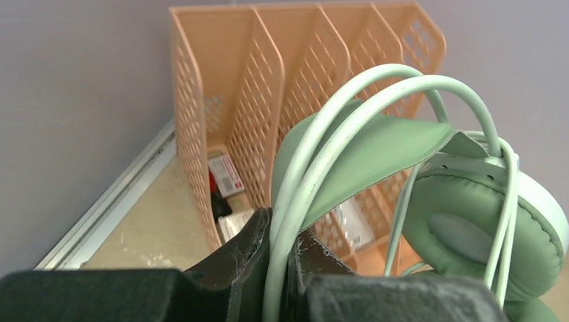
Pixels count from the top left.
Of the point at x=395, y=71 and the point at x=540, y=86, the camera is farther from the point at x=540, y=86.
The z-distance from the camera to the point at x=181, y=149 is forty-five centimetres.
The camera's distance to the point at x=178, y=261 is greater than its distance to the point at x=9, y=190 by twelve centimetres.
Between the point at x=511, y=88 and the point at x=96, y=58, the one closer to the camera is the point at x=96, y=58.
